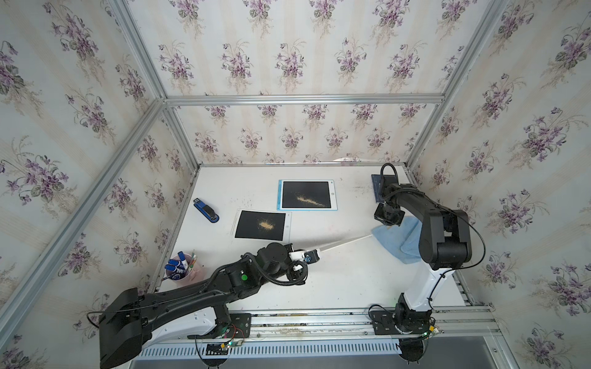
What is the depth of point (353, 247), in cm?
92.8
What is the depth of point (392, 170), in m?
0.912
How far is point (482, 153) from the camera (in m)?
0.822
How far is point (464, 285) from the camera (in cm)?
88.6
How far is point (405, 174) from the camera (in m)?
1.217
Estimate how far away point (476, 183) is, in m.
0.858
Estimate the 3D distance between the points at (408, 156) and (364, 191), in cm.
36.0
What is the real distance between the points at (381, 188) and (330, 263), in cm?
35.7
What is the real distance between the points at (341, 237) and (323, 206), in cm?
17.0
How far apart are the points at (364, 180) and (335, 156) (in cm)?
21.1
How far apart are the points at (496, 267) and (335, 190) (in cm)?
65.4
